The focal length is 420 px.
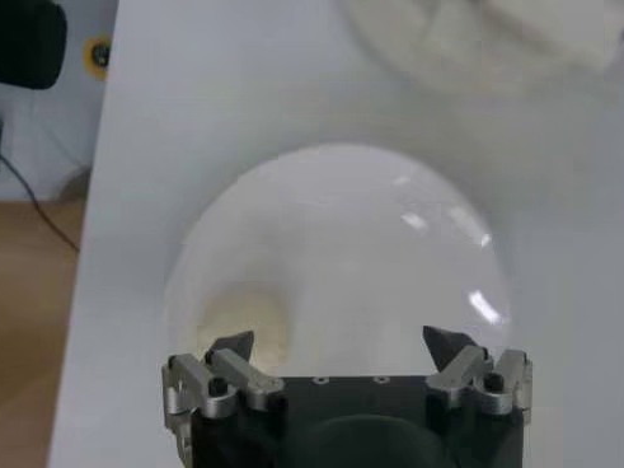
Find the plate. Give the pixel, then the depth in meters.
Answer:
(359,240), 0.385 meters

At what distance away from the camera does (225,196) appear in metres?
0.343

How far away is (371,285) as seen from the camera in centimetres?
38.8

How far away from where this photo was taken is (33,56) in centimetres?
79.7

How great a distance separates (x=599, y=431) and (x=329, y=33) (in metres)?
0.499

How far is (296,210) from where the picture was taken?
370 mm

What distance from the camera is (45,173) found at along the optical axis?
0.834 m

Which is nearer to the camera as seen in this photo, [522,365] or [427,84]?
[522,365]

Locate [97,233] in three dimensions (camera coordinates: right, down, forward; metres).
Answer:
(-0.178, 0.000, 0.350)

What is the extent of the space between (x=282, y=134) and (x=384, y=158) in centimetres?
9.4

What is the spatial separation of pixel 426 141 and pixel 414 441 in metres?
0.329

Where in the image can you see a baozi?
[237, 324]

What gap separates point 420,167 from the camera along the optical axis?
373 millimetres

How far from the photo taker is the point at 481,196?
0.415 m

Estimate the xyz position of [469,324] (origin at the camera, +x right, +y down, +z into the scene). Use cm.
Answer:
(15.2, 8.7, 39.7)

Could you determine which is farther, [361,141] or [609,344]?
[609,344]

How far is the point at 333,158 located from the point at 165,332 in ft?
0.659

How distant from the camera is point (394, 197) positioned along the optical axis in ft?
1.253
